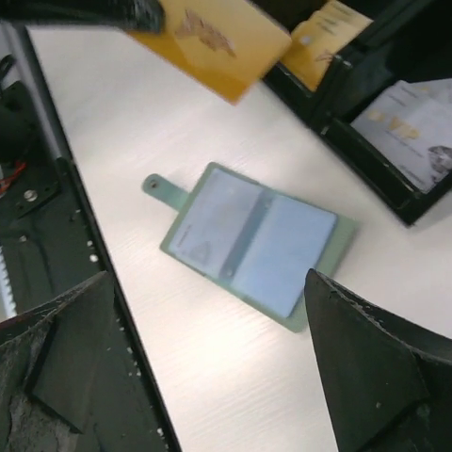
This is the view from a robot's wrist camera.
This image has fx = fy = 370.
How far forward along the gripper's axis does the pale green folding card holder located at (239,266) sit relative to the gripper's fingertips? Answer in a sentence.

Only counting the approach direction, the pale green folding card holder located at (239,266) is forward of the fingertip plane by 109 mm.

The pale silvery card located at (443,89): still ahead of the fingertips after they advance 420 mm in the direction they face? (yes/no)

No.

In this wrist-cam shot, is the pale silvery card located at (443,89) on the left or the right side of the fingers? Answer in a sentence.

Horizontally, the pale silvery card located at (443,89) is offset from the gripper to the right.

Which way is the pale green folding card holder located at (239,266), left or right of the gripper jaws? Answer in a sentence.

Measured against the claw, the pale green folding card holder located at (239,266) lies right.

